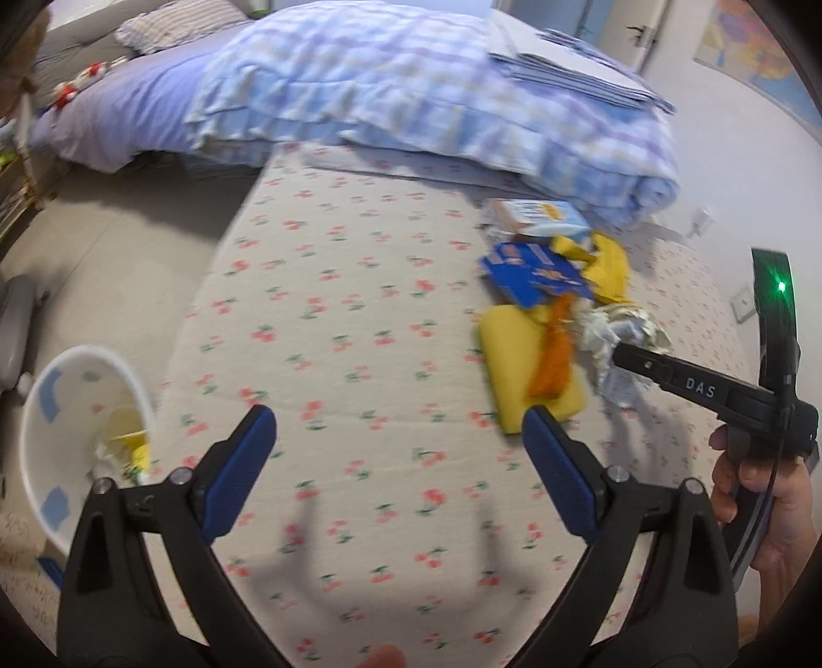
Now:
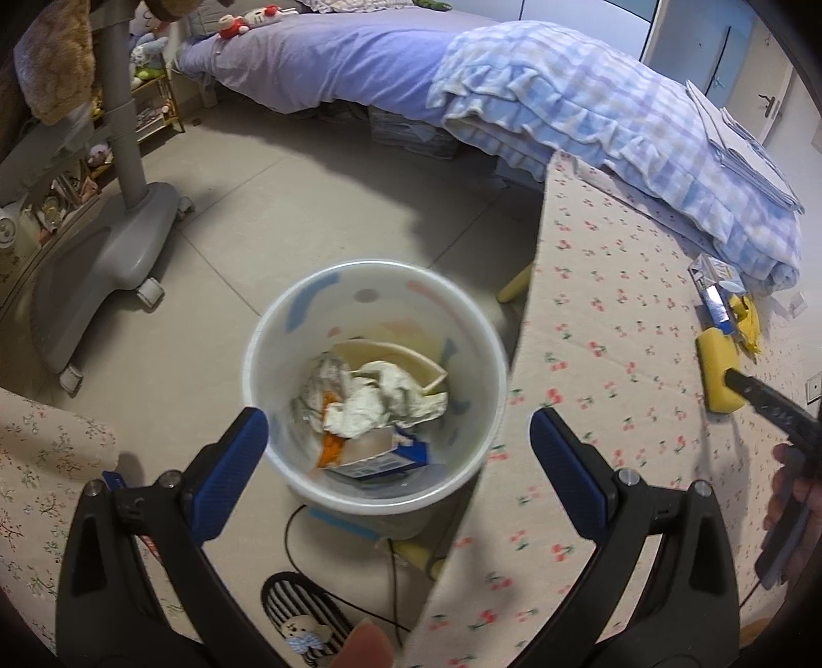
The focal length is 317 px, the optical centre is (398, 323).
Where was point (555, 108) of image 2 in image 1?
[282, 96]
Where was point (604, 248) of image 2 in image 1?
[305, 249]
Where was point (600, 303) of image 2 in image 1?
[270, 330]
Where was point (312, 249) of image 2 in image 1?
[134, 311]
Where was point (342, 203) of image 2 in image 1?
[158, 254]
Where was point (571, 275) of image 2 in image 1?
[236, 305]
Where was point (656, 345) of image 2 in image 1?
[375, 363]
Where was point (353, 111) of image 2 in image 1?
[174, 151]
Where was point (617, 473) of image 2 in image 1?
on the gripper
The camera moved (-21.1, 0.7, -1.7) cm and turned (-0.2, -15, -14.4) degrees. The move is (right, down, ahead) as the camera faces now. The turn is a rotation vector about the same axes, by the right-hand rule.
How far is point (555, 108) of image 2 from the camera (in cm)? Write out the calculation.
In image 1: (282, 96)
Lens distortion: too large to triangulate
Estimated depth ≈ 33.1 cm
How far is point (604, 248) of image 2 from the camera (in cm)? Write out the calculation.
In image 1: (305, 249)
Lens distortion: too large to triangulate
Estimated depth ≈ 27.6 cm
